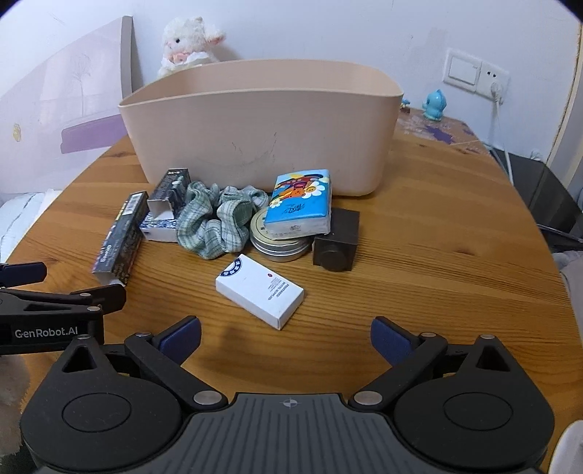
Q1. Check whether the distance from the camera to the surface at (81, 239) is below 10 centimeters.
A1. Nope.

Q2. Check whether the distance from the camera to the surface at (288, 375) is below 8 centimeters.
A2. Nope.

Q3. Check whether the distance from the camera to the surface at (406, 106) is below 30 centimeters.
A3. Nope.

Q4. Check whether the distance from the camera to the surface at (422, 221) is below 40 centimeters.
A4. Yep.

Q5. Check whether the distance from the camera to the surface at (374, 49) is below 20 centimeters.
A5. Nope.

